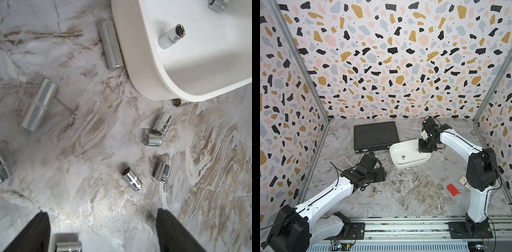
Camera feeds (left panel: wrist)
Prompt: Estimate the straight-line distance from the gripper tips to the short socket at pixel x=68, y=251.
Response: Approx. 0.096 meters

